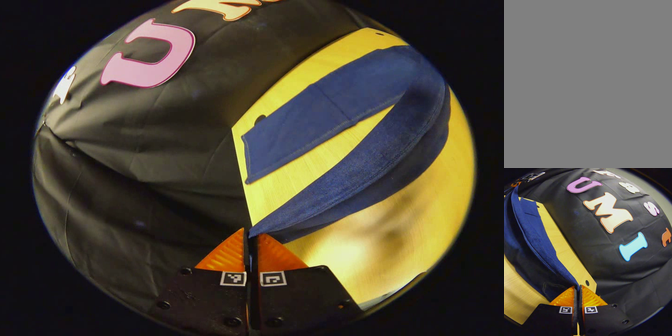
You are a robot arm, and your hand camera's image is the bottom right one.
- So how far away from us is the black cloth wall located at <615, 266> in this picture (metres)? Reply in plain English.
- From the viewpoint of this photo, the black cloth wall located at <615, 266> is 0.615 m away.
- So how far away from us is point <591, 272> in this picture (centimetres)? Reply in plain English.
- Seen from the camera, point <591, 272> lies at a depth of 68.0 cm.
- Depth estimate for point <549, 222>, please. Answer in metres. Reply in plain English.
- Point <549, 222> is at a depth of 0.503 m.
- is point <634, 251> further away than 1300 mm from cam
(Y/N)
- N
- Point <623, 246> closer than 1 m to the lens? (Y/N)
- Y
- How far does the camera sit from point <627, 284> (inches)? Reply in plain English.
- The camera is separated from point <627, 284> by 27.2 in.
